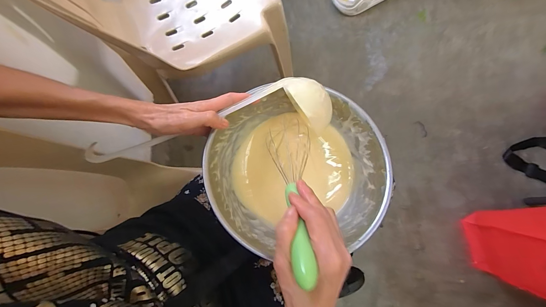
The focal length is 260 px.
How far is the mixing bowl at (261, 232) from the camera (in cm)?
37.3
